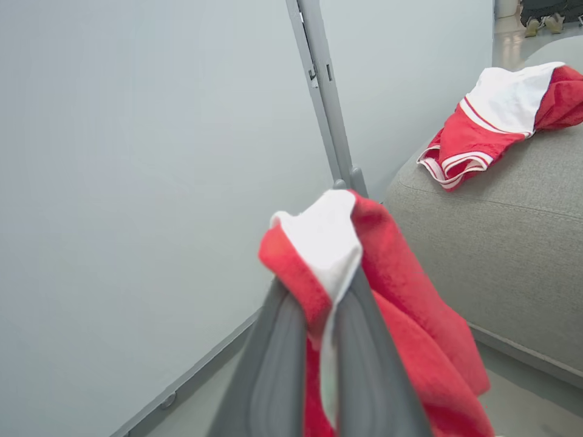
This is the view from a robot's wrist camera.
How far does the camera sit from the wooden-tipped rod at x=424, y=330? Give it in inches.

No wooden-tipped rod in view, so I can't say.

